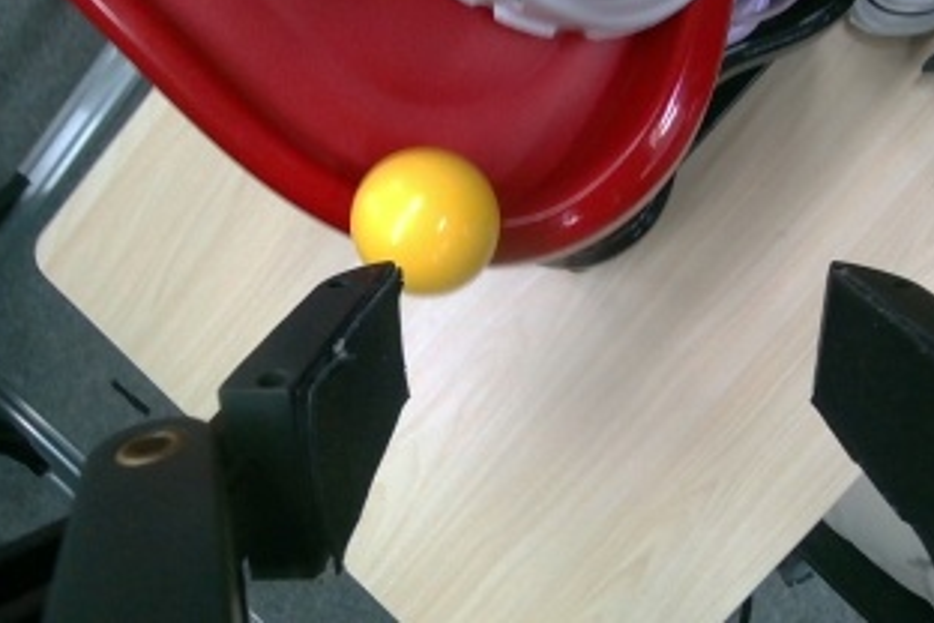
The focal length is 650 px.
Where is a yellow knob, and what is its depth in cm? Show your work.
Location: (423, 220)
Edge pixels: (366, 174), (487, 262)
Span in pixels = sqrt((487 - 366)**2 + (262 - 174)**2) = 150 px
Actual span ~ 3.1 cm
Depth = focal length * actual span / span in pixels = 650 * 3.1 / 150 = 13.4 cm
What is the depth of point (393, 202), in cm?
12.9
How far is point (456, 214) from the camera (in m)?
0.13
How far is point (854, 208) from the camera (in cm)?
45.1
